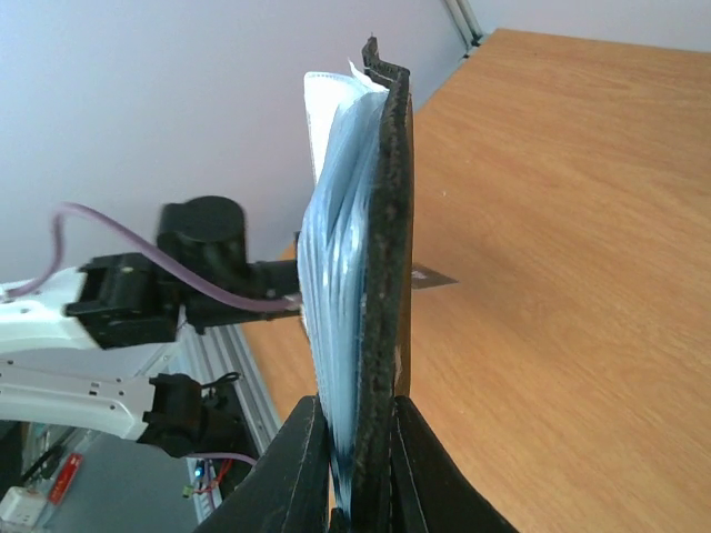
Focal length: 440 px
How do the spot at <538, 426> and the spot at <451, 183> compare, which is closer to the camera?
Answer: the spot at <538, 426>
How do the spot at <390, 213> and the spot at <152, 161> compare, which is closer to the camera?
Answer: the spot at <390, 213>
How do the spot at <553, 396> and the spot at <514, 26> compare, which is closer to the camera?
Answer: the spot at <553, 396>
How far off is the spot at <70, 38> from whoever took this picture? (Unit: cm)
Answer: 57.6 centimetres
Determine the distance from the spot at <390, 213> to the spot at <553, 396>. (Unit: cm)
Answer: 42.6 centimetres
